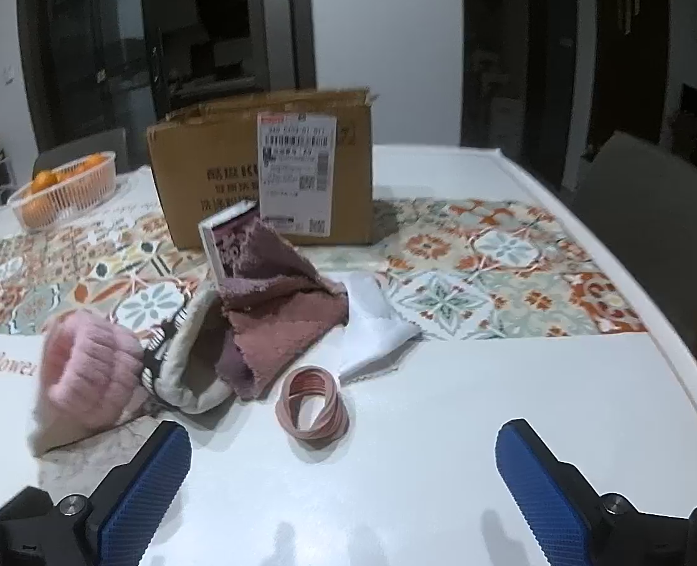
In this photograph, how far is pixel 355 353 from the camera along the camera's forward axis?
255mm

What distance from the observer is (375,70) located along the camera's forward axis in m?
1.36

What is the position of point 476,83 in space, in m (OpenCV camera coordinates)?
(1.216, -1.922, 3.171)

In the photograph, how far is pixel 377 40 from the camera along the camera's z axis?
1.29m

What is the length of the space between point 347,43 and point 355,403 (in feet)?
4.84

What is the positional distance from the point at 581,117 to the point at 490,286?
8.450 feet

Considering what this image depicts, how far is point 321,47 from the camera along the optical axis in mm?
1315

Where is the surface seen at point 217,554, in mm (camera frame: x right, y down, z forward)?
(-67, 137, 151)

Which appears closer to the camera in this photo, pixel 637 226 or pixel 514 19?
pixel 637 226

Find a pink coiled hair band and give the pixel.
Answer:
(314, 396)

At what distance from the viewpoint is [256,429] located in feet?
0.72

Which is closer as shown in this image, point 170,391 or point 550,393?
point 170,391

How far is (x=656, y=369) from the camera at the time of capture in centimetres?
23.7

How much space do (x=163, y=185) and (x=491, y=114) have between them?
3474mm

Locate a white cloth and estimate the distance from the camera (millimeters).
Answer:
[367, 331], 266 millimeters

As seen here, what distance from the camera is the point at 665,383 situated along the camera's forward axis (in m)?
0.22

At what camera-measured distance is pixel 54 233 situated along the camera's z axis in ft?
1.74

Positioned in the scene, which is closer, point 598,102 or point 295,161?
point 295,161

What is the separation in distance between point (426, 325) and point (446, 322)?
17mm
